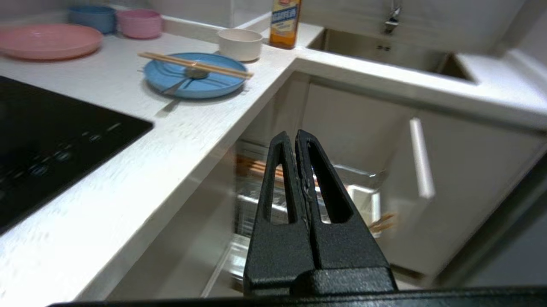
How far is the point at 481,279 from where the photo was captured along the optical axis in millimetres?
943

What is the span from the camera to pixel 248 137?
3.009 ft

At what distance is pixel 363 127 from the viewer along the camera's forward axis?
84.2 cm

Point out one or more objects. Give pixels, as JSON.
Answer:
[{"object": "pull-out dish rack", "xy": [256, 187]}, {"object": "light-blue plate", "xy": [219, 85]}, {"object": "white bowl", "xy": [239, 44]}]

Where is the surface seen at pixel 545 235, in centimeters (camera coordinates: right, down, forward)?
(74.0, 20.7, 74.5)

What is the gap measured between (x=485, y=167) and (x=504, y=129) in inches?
4.96

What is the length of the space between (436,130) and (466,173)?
0.566 feet

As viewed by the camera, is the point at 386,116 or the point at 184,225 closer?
the point at 184,225

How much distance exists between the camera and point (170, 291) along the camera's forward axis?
1.565 ft

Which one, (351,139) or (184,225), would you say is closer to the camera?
(184,225)

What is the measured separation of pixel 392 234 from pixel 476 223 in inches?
20.57

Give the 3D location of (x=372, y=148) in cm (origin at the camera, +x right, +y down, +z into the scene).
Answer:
(31.6, -3.4, 87.4)

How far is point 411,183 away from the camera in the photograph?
56.4cm

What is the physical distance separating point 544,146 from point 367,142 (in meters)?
0.430

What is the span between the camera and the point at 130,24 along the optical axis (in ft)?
2.481

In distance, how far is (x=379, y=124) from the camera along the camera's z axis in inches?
32.28

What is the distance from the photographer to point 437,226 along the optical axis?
954 millimetres
